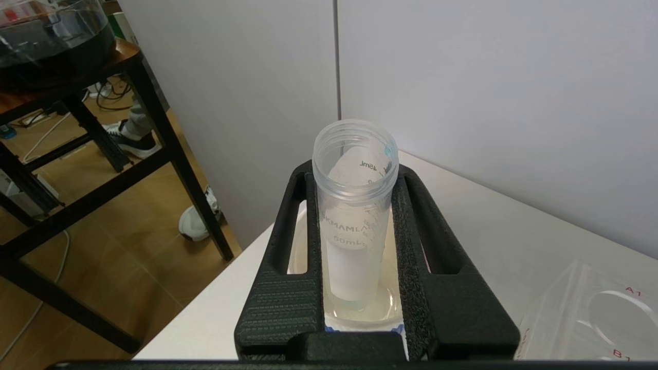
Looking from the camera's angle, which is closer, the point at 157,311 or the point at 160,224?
the point at 157,311

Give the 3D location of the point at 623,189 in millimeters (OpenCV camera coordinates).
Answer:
(218, 5, 240)

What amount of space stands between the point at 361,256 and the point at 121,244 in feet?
4.569

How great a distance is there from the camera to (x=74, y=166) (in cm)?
159.2

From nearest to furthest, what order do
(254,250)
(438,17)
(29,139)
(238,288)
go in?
1. (438,17)
2. (238,288)
3. (254,250)
4. (29,139)

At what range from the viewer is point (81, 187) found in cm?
150.2

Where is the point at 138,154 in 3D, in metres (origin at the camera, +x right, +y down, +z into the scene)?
(-0.938, -0.141, 1.648)

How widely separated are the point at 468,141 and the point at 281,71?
0.752 feet

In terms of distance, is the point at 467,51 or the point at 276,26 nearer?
the point at 467,51

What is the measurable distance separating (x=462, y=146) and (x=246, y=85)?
0.307 metres

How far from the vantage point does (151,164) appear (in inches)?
30.40

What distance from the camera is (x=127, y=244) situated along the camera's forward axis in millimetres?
1259

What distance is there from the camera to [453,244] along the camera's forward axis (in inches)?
3.37

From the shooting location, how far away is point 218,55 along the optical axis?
46.1cm

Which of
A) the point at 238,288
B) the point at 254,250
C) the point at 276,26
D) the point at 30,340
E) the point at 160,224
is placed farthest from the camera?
the point at 160,224

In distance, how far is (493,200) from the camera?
0.305 metres

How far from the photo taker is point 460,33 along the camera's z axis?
243 mm

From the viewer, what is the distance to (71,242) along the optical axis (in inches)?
50.78

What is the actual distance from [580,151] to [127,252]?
139.4 centimetres

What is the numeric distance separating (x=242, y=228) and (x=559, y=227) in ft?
2.715

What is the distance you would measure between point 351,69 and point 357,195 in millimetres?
246

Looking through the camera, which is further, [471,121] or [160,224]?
[160,224]

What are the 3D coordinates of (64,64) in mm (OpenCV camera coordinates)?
(-404, -182, 506)
